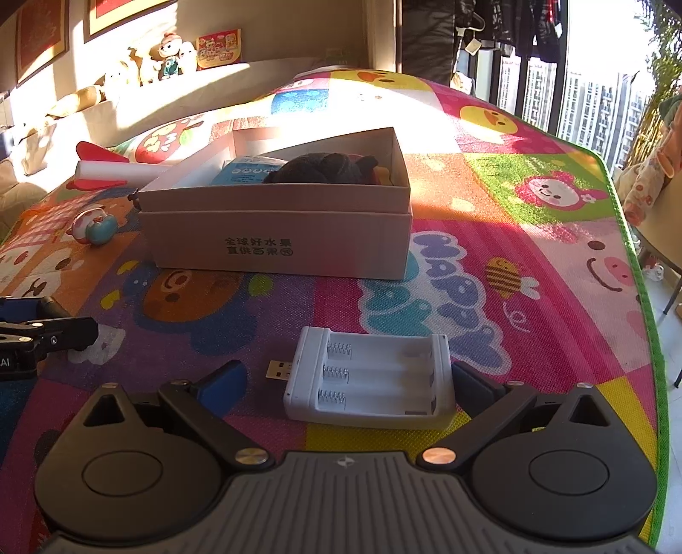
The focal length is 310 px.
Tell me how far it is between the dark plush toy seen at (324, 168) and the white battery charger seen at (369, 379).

It comes to 15.5 centimeters.

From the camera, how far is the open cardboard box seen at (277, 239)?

The depth is 20.6 centimeters.

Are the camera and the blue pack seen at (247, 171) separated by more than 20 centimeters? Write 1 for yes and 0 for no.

1

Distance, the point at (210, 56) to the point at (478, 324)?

I get 183.2 centimeters.

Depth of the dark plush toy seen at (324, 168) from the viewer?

Roughly 21.7 centimeters.

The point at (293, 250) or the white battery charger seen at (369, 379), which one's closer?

The white battery charger seen at (369, 379) is in front.

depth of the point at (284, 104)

I'd estimate 47.1 centimeters.

